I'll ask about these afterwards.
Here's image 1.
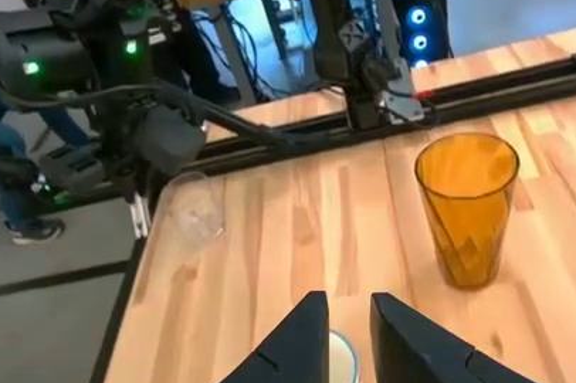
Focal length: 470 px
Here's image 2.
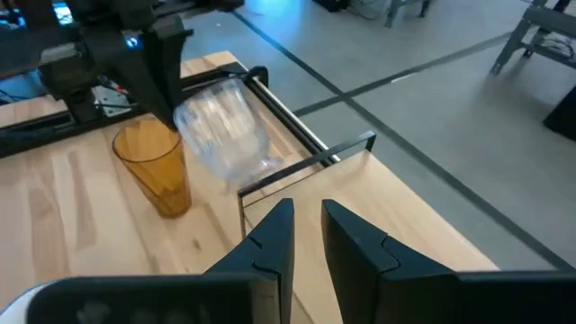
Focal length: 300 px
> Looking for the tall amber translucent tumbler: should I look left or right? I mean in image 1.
Right
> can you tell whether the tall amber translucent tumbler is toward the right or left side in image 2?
Left
